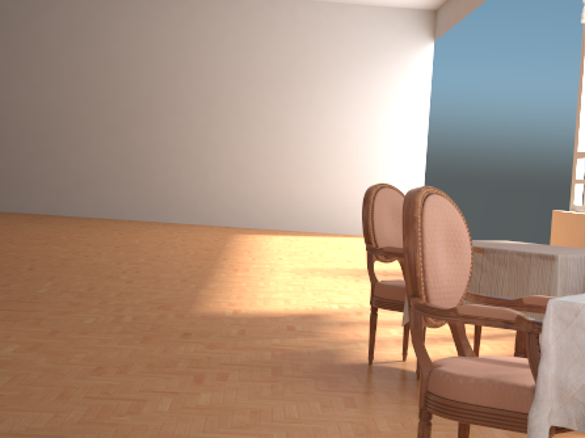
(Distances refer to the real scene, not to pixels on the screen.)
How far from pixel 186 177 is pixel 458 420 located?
1724 cm

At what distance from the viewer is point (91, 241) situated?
1393 cm

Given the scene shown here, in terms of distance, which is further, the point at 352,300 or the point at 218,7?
the point at 218,7

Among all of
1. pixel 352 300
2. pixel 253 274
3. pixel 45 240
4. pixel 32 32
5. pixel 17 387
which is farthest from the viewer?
pixel 32 32

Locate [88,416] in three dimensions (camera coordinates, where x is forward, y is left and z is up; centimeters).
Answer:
(433, 75, -73)

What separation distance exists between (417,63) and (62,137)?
6246mm

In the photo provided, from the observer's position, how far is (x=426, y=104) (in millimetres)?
20187

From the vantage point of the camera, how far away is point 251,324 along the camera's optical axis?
7.24 m

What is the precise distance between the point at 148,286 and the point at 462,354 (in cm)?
590

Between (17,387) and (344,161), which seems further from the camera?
(344,161)

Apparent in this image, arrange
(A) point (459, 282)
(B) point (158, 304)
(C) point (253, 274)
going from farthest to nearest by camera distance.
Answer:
(C) point (253, 274) > (B) point (158, 304) > (A) point (459, 282)

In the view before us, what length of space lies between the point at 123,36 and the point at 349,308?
1259 cm

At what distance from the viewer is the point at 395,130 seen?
66.2 ft

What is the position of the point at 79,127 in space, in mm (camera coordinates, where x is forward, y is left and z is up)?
(20083, 3637, 1561)

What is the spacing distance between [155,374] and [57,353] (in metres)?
0.67

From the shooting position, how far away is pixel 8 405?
4.43 m

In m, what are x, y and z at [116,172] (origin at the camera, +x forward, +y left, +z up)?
(20.12, 3.02, 0.80)

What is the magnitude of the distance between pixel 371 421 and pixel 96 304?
3601 mm

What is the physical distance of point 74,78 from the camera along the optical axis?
2005cm

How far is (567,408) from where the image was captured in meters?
2.77

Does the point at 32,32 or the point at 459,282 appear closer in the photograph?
the point at 459,282

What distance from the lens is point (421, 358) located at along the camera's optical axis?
3253mm

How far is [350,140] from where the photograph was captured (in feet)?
66.2
